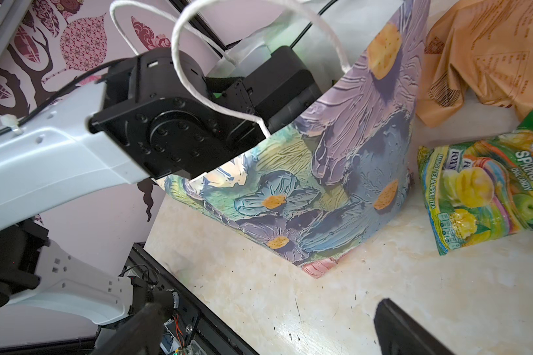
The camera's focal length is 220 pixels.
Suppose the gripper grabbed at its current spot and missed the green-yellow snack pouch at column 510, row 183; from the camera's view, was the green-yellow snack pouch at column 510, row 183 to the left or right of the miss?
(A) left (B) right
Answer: (B)
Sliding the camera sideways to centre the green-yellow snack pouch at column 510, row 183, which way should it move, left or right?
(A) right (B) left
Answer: (A)
